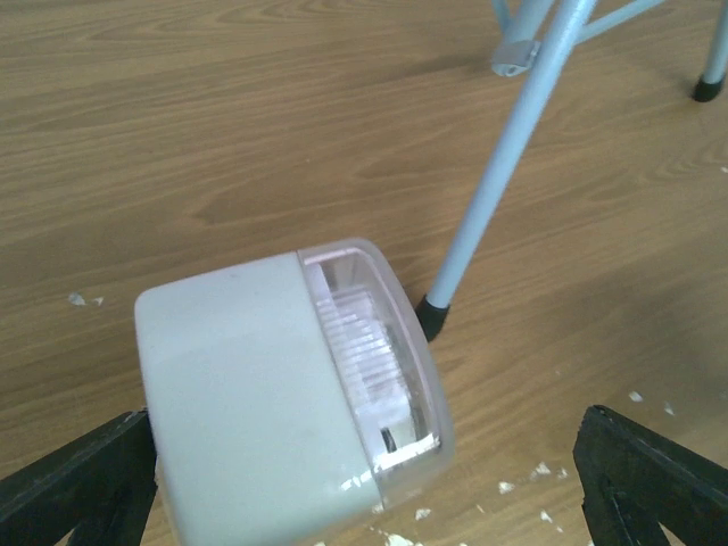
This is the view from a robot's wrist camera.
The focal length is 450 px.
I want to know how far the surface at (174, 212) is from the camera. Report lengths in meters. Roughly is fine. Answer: 0.28 meters
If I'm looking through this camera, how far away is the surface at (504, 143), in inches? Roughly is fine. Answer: 8 inches
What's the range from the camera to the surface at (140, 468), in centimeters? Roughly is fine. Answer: 9 centimeters
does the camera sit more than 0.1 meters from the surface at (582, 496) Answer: yes
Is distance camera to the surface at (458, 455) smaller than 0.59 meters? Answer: yes
